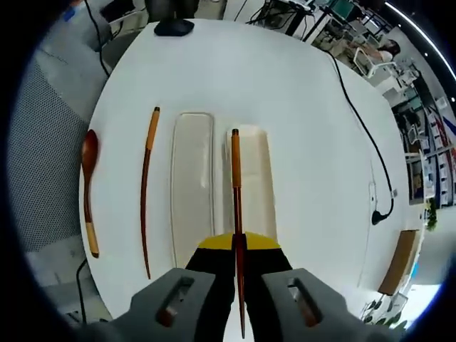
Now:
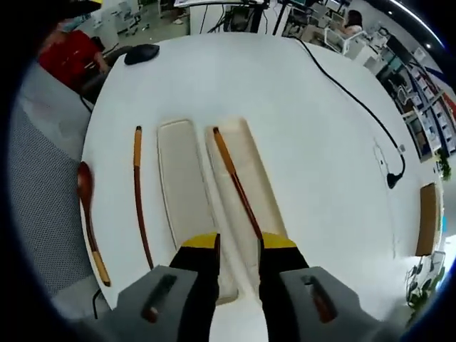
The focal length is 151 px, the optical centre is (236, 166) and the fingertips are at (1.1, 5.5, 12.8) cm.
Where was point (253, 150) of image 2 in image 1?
[264, 163]
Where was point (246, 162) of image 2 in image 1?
[254, 173]
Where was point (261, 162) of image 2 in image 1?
[269, 176]
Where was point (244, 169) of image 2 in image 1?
[251, 180]
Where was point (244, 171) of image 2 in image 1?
[250, 181]
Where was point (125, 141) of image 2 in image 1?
[139, 118]
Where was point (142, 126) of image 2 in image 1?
[160, 108]
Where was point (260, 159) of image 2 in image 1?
[270, 173]
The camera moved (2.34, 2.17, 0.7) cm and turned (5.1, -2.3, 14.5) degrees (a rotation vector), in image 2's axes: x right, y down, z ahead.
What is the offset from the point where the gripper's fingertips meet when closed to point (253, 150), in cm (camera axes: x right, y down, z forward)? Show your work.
In image 1: (264, 163)
Lens distortion: small
With the camera's turn undone = (264, 163) rotated by (-5.1, 2.3, -14.5) degrees = (270, 169)
Disparity in y = 169 - 150 = 19 px
Pixels from centre = 169 - 166 = 3 px
Depth = (focal length × move down - pixels from centre × move ahead) / disparity = (151 × 2.17 - 3 × 0.7) / 19 = (327.67 - 2.1) / 19 = 325.57 / 19 = 17.1 cm
Right of the camera = (x - centre x) × depth / focal length = (253 - 236) × 17.1 / 151 = 1.9 cm
Down from the camera = (y - centre y) × depth / focal length = (150 - 166) × 17.1 / 151 = -1.8 cm
Offset = (right, down, depth) - fingertips = (1.9, -1.8, 17.1) - (1.1, 5.5, 12.8) = (0.8, -7.3, 4.3) cm
Is that point where the fingertips would close? no
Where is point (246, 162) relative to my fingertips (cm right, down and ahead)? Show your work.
In image 1: (254, 173)
Lens distortion: small
With the camera's turn undone = (254, 173) rotated by (-5.1, 2.3, -14.5) degrees = (263, 181)
Disparity in y = 181 - 162 = 19 px
Pixels from centre = 181 - 166 = 15 px
Depth = (focal length × move down - pixels from centre × move ahead) / disparity = (151 × 2.17 - 15 × 0.7) / 19 = (327.67 - 10.5) / 19 = 317.17 / 19 = 16.7 cm
Right of the camera = (x - centre x) × depth / focal length = (246 - 236) × 16.7 / 151 = 1.1 cm
Down from the camera = (y - centre y) × depth / focal length = (162 - 166) × 16.7 / 151 = -0.4 cm
Offset = (right, down, depth) - fingertips = (1.1, -0.4, 16.7) - (1.1, 5.5, 12.8) = (0.0, -5.9, 3.9) cm
Is that point where the fingertips would close? no
